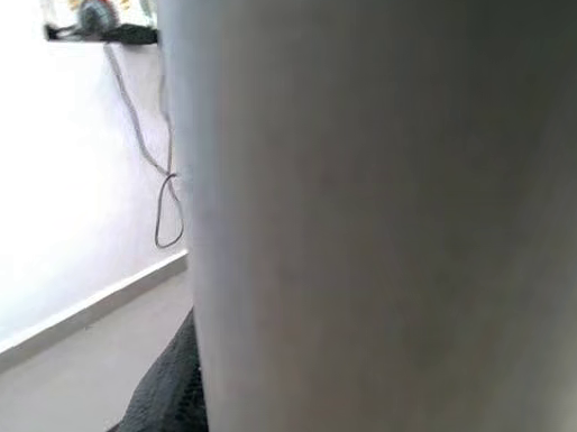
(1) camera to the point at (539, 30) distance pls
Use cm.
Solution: 5
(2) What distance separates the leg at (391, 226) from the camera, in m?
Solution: 0.05
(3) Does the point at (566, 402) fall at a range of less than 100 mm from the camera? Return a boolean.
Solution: True
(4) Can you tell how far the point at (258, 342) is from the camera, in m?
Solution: 0.06
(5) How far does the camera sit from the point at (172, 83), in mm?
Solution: 57
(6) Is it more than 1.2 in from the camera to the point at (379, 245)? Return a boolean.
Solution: True
